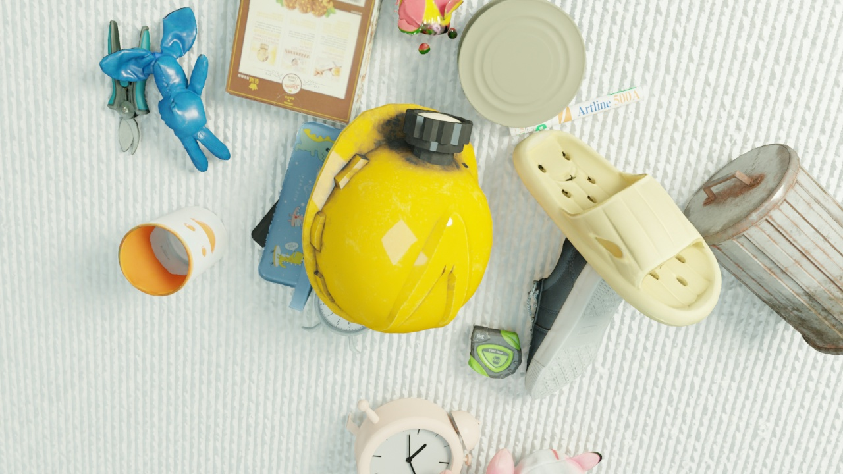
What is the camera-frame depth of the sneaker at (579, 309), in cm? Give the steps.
Edges: (590, 265), (529, 393)
True span across the view ≈ 16.2 cm
Apparent span = √((590 - 529)² + (393 - 265)²) = 142 px
Focal length ≈ 600 px
Distance = focal length · true span / apparent span = 600 · 16.2 / 142 = 68.5 cm
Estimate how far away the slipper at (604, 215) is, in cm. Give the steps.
Edges: (543, 130), (702, 319)
True span across the view ≈ 24.3 cm
Apparent span = √((702 - 543)² + (319 - 130)²) = 247 px
Distance = focal length · true span / apparent span = 600 · 24.3 / 247 = 59.0 cm
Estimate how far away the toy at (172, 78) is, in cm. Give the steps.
Edges: (125, 48), (206, 170)
True span across the view ≈ 16.3 cm
Apparent span = √((206 - 125)² + (170 - 48)²) = 146 px
Distance = focal length · true span / apparent span = 600 · 16.3 / 146 = 67.0 cm
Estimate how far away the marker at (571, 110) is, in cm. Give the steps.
Edges: (509, 131), (643, 91)
True span across the view ≈ 15.3 cm
Apparent span = √((643 - 509)² + (131 - 91)²) = 140 px
Distance = focal length · true span / apparent span = 600 · 15.3 / 140 = 65.6 cm
